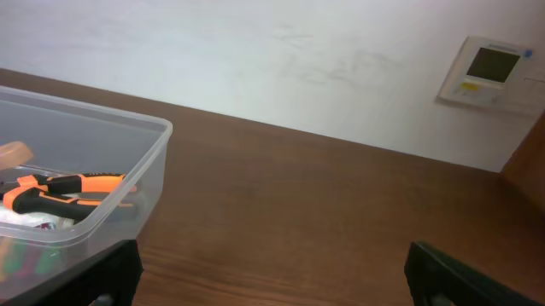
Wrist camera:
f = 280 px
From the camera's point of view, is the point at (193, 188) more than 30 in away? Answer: no
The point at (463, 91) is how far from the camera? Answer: I'd say 56.1 cm.
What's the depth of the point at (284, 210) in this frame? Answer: That's 38.2 cm.
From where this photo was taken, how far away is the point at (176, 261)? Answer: It's roughly 27.9 cm from the lens.
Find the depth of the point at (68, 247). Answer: It's about 16.8 cm away.
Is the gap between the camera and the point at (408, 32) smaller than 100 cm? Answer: yes
